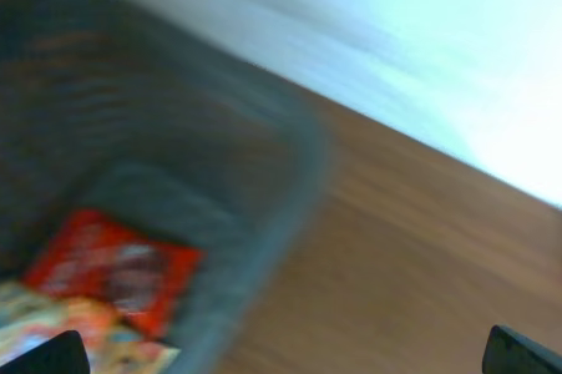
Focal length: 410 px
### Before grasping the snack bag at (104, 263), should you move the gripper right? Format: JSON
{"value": false}

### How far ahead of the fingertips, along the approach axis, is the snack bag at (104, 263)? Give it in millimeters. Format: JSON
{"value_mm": 321}

